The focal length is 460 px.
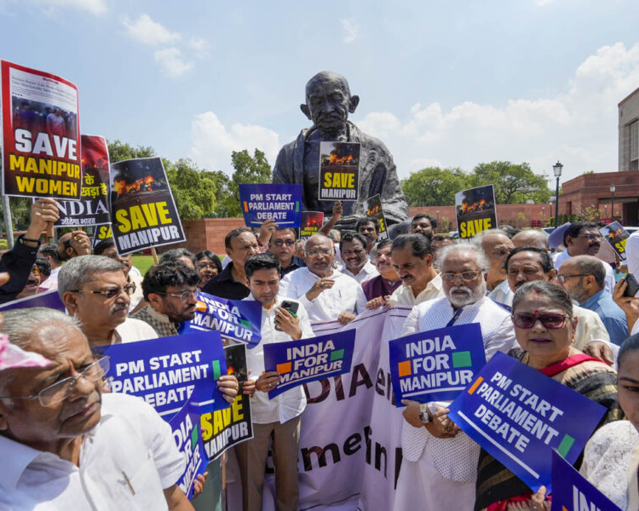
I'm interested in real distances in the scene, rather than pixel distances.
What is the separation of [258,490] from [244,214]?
327 centimetres

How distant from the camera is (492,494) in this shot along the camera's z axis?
208 centimetres

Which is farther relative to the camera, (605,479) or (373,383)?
(373,383)

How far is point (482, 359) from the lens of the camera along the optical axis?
2.50 metres

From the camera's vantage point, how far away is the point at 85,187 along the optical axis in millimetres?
4874

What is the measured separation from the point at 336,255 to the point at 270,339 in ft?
10.9

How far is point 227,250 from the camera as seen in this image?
4.53m

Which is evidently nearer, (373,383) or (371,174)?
(373,383)

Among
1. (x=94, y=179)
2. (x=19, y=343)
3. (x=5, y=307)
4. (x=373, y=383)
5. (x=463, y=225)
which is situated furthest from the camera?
(x=463, y=225)

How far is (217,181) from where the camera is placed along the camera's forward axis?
40.9 meters

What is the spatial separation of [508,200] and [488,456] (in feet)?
267

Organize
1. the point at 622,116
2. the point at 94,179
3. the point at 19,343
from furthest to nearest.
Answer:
the point at 622,116, the point at 94,179, the point at 19,343

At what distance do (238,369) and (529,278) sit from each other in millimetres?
2083

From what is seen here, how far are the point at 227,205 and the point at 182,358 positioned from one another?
120ft

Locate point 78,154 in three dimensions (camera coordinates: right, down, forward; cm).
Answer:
(-200, -84, 381)

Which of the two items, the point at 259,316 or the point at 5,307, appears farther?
the point at 259,316

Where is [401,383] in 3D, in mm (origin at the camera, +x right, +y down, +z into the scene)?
(484, 755, 2718)

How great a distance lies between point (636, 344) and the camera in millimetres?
1437

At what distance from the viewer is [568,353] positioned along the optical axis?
6.87ft

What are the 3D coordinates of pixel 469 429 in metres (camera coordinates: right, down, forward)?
(0.70, 0.82, 2.17)

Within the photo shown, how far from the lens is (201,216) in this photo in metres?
37.8

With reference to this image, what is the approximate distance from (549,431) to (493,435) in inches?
10.2

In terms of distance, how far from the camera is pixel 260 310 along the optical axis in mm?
3310
